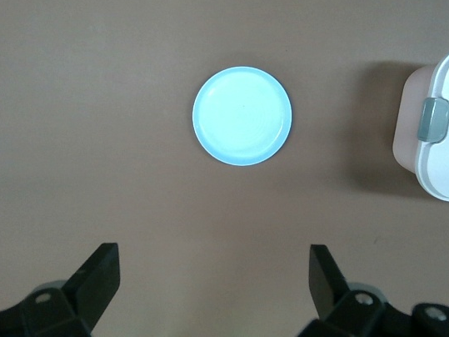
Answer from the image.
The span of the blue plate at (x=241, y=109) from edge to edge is 19 centimetres.
